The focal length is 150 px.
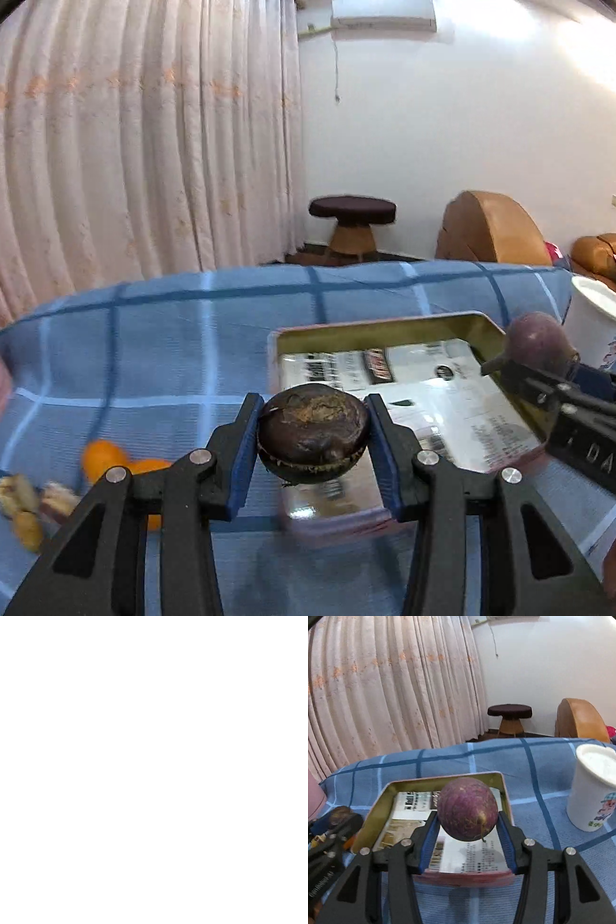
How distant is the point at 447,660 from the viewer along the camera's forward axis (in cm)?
140.7

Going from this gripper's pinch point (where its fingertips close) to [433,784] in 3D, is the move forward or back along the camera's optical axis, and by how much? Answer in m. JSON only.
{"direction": "forward", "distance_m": 0.111}

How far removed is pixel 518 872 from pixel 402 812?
0.727ft

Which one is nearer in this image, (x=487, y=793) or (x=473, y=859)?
(x=487, y=793)

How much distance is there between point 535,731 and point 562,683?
0.98 metres

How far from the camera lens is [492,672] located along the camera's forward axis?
75.89 inches

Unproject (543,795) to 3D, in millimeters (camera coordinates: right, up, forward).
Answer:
(133, -41, 209)

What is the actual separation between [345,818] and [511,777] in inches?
9.60

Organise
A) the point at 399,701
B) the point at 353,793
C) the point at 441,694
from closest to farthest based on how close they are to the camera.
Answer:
1. the point at 353,793
2. the point at 399,701
3. the point at 441,694

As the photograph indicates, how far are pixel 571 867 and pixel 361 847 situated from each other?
227 mm

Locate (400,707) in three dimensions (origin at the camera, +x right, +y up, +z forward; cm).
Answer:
(-55.7, 57.2, 114.2)

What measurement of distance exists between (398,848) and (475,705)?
7.276 ft

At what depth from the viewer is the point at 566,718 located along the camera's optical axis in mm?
971

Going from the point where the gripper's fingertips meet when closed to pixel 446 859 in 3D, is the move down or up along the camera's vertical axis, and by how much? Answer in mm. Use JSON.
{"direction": "down", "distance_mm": 65}

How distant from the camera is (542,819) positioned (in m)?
0.18

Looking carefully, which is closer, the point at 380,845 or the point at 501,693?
the point at 380,845

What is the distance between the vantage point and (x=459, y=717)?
6.075 ft

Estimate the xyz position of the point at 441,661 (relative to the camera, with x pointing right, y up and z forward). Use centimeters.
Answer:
(-24.9, 126.3, 132.7)

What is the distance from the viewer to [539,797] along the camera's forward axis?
20.7 cm

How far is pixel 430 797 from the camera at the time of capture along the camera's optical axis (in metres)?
0.25

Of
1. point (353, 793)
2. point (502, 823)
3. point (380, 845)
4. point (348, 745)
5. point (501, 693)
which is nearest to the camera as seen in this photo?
point (502, 823)

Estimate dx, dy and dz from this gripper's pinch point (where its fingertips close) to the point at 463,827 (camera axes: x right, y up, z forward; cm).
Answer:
(-0.5, 0.7, -3.8)

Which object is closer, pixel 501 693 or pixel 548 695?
pixel 548 695

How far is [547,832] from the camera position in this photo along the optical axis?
0.16 metres

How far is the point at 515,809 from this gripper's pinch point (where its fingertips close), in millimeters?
109

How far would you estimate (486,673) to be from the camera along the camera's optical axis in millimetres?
1978

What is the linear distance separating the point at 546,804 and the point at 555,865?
0.16 metres
